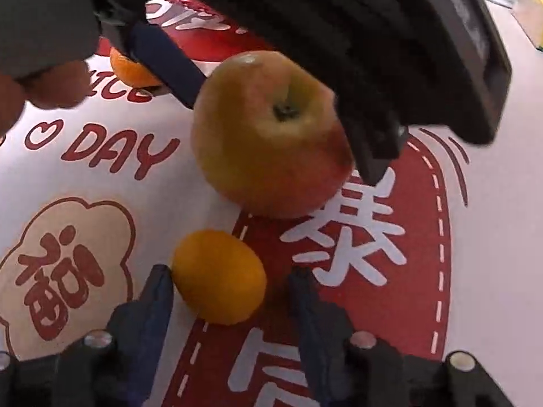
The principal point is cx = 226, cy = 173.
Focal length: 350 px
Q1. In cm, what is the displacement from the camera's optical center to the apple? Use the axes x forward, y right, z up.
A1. (11.4, 1.3, 1.7)

